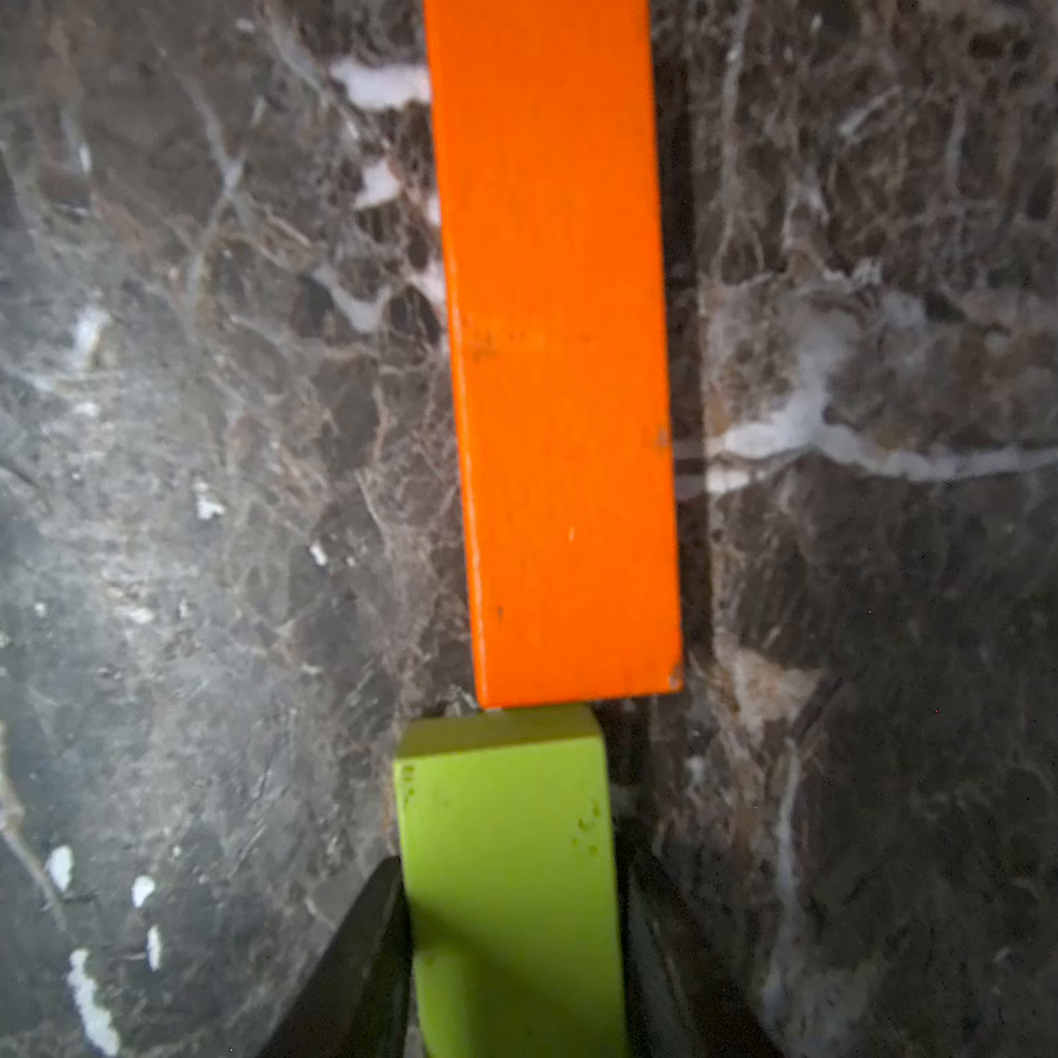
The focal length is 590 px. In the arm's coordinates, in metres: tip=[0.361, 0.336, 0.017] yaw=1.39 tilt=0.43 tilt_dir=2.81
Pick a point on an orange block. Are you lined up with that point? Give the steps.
Orange block: at (538, 68)
Going straight down, the gripper lands at: (513, 881)
Error right in the image ≈ 0.002 m
Error up in the image ≈ 0.108 m
Image right, in the arm's axes = (cos(yaw), sin(yaw)) = (cos(1.39), sin(1.39)) = (0.180, 0.984)
Image up, in the arm's axes = (-sin(yaw), cos(yaw)) = (-0.984, 0.180)
Move = error right · image right + error up · image up = 0.002 · (0.180, 0.984) + 0.108 · (-0.984, 0.180) = (-0.106, 0.021) m
New position = tip + move = (0.361, 0.336) + (-0.106, 0.021) = (0.255, 0.357) m
Length of the move = √((-0.106)² + 0.021²) = 0.108 m
Lined up (within 0.02 m)? 0.108 ≥ 0.02, so no
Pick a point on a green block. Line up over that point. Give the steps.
Green block: at (502, 806)
Going straight down, the gripper lands at: (513, 881)
Error right in the image ≈ -0.002 m
Error up in the image ≈ 0.018 m
Image right, in the arm's axes = (cos(yaw), sin(yaw)) = (cos(1.39), sin(1.39)) = (0.180, 0.984)
Image up, in the arm's axes = (-sin(yaw), cos(yaw)) = (-0.984, 0.180)
Move = error right · image right + error up · image up = -0.002 · (0.180, 0.984) + 0.018 · (-0.984, 0.180) = (-0.018, 0.001) m
New position = tip + move = (0.361, 0.336) + (-0.018, 0.001) = (0.343, 0.337) m
Length of the move = √((-0.018)² + 0.001²) = 0.018 m
Lined up before moving (within 0.02 m)? 0.018 < 0.02, so yes
